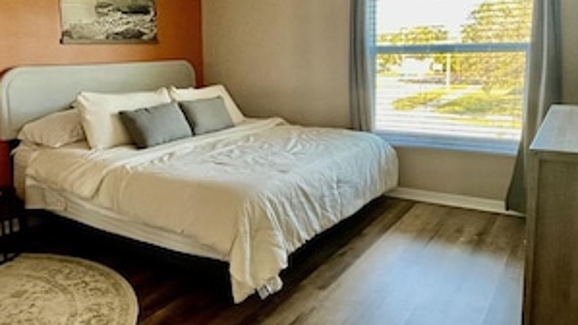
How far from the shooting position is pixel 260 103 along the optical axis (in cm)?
490

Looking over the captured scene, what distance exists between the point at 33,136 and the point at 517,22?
355 centimetres

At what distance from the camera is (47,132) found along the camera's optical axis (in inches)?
130

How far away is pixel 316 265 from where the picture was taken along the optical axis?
3025mm

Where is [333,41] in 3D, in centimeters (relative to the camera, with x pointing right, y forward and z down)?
(39, 439, -109)

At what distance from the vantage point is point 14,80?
11.0 ft

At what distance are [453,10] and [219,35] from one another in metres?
2.27

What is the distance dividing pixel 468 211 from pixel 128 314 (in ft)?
8.83

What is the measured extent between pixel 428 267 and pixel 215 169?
1.37 meters

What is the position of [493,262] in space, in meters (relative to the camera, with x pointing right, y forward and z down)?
(1.21, 3.10, 0.58)

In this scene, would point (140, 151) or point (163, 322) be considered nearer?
point (163, 322)

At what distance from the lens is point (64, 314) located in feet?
7.94

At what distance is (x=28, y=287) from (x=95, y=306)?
48 centimetres

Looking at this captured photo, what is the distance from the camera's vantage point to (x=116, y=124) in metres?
3.42

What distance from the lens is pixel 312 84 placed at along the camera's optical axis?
15.0ft

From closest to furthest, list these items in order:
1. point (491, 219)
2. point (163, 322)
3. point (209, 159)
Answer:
point (163, 322)
point (209, 159)
point (491, 219)

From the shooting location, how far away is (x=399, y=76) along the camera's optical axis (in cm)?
422

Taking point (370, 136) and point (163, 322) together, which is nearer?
point (163, 322)

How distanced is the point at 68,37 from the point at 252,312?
8.49 ft

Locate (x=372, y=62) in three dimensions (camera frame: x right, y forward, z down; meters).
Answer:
(0.70, 4.26, -0.87)

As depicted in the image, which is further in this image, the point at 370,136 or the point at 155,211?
the point at 370,136

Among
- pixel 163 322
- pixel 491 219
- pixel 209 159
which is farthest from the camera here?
pixel 491 219

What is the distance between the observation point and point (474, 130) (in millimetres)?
3993
